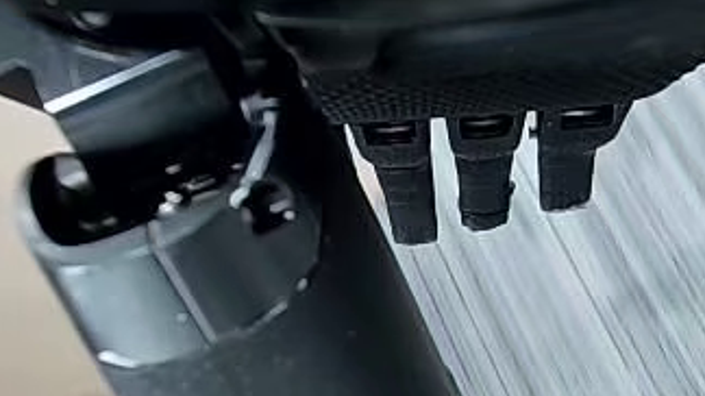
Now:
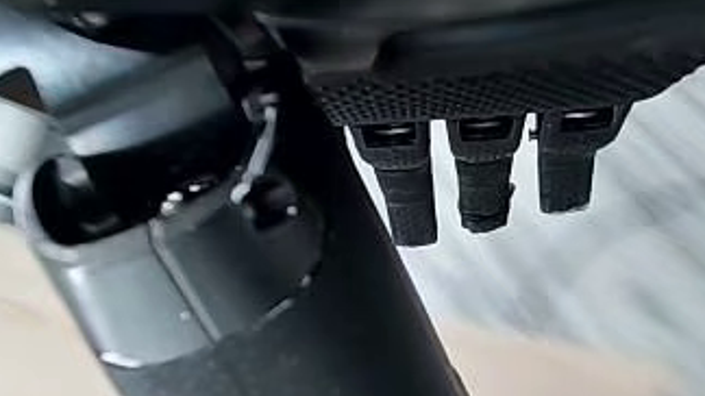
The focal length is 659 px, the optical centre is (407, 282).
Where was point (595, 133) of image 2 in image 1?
on the gripper
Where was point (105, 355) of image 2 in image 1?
on the gripper
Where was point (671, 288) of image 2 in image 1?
hidden
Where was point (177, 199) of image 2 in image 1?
on the gripper
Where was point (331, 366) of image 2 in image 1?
on the gripper
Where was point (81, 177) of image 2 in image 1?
on the gripper
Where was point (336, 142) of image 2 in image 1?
on the gripper
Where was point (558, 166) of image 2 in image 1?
on the gripper
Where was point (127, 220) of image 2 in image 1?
on the gripper
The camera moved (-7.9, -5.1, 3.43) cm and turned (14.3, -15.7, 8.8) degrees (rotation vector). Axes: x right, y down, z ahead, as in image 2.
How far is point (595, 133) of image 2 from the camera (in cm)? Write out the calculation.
In image 1: it moves with the camera, so can't triangulate
Depth by eye ~ 11.9 cm
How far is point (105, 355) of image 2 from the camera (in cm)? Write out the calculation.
In image 1: it moves with the camera, so can't triangulate
Depth by eye ~ 5.9 cm
